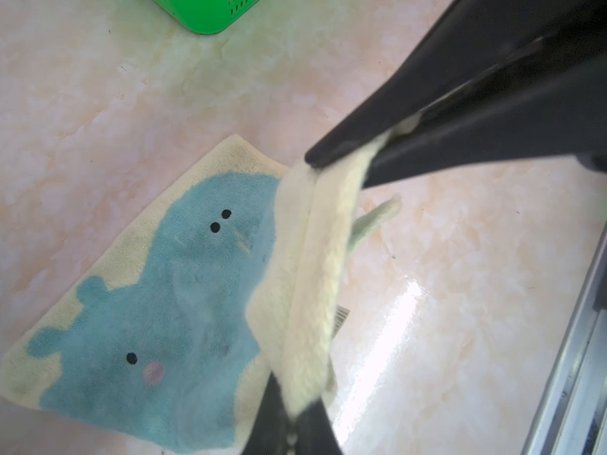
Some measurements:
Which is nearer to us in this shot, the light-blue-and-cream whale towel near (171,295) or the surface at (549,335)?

light-blue-and-cream whale towel near (171,295)

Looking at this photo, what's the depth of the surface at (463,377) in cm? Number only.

23

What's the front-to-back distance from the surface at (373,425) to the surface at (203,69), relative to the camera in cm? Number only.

5

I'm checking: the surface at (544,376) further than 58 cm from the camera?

no

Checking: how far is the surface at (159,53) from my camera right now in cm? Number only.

26

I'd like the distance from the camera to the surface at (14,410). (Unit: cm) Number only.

18

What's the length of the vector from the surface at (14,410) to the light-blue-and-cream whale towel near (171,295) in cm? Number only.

13

